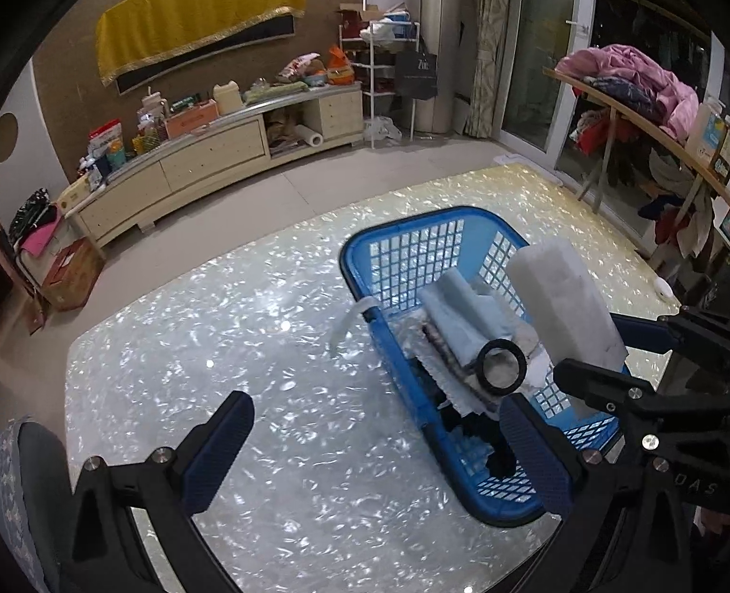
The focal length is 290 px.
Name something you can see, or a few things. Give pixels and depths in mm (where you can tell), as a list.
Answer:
- white strip [349, 316]
- folded light blue cloth [465, 316]: 233 mm
- sponge [565, 302]: 121 mm
- grey chair [24, 473]
- shiny pearl-patterned table [227, 350]: 338 mm
- black tape ring [503, 366]

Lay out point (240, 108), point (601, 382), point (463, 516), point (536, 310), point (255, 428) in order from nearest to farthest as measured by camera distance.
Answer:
1. point (601, 382)
2. point (536, 310)
3. point (463, 516)
4. point (255, 428)
5. point (240, 108)

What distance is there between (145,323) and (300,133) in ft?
4.965

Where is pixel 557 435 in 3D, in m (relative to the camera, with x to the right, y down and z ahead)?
(0.058, 0.042, 0.067)

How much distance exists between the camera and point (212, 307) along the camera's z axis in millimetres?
380

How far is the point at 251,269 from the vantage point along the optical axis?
0.420m

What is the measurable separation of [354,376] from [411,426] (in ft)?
0.273

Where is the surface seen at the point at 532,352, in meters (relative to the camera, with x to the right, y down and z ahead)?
(0.152, 0.049, 0.229)

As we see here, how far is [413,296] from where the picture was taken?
322 millimetres

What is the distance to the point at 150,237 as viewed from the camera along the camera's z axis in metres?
1.206

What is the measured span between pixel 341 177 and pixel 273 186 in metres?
0.355

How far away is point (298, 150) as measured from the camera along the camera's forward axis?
57.16 inches

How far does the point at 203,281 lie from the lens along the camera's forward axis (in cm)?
41.1

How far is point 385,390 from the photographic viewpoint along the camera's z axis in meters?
0.303

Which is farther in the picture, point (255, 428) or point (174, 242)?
point (174, 242)

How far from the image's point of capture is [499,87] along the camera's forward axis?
4.919ft

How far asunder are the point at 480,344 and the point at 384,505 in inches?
7.03

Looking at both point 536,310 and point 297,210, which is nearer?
point 536,310
